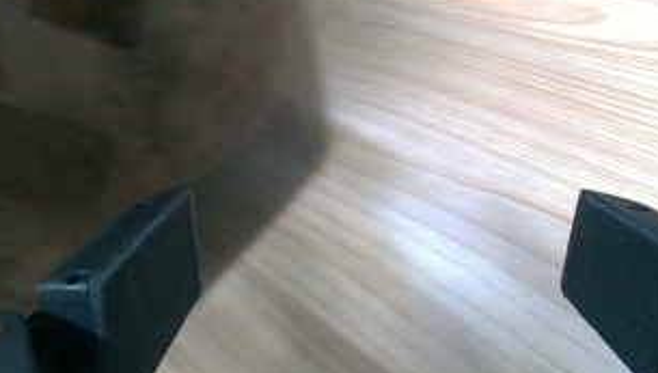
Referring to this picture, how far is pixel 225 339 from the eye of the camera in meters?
0.14

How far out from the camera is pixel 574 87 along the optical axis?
0.17m

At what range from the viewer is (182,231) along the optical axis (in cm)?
9.1

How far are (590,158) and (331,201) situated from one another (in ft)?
0.28

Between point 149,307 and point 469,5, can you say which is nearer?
point 149,307

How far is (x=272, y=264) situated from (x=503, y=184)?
0.264ft

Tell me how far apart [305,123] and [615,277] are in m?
0.13

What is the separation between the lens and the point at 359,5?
22.4 cm

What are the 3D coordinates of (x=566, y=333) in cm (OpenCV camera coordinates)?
(6.4, 3.9, 12.4)

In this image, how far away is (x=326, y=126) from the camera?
7.25 inches

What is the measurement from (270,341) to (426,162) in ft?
0.26

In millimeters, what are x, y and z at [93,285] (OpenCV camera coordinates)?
(-32, 14, 64)

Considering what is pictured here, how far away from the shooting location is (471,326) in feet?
0.43

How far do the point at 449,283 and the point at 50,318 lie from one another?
0.346 ft

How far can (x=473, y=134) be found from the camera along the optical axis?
168mm

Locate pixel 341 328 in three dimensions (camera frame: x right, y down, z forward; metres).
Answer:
(0.004, 0.042, 0.137)

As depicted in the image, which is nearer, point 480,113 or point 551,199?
point 551,199

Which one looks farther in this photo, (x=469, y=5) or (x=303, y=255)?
(x=469, y=5)

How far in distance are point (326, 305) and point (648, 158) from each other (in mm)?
113

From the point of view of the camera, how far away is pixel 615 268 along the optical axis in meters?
0.08

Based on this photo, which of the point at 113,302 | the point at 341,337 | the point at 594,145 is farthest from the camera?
the point at 594,145

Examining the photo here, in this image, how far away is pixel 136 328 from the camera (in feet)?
0.24

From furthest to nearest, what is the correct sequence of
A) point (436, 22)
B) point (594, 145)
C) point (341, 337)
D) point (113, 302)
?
point (436, 22) → point (594, 145) → point (341, 337) → point (113, 302)
